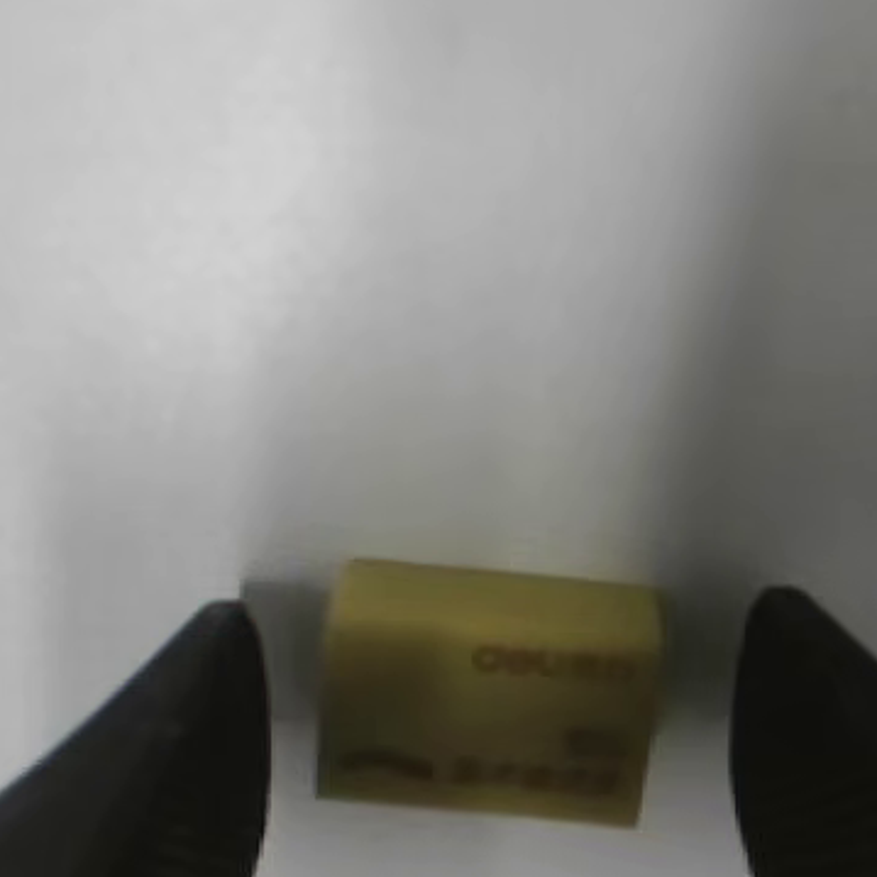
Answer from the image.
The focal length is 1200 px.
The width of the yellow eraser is 22 mm.
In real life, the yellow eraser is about 31 mm long.
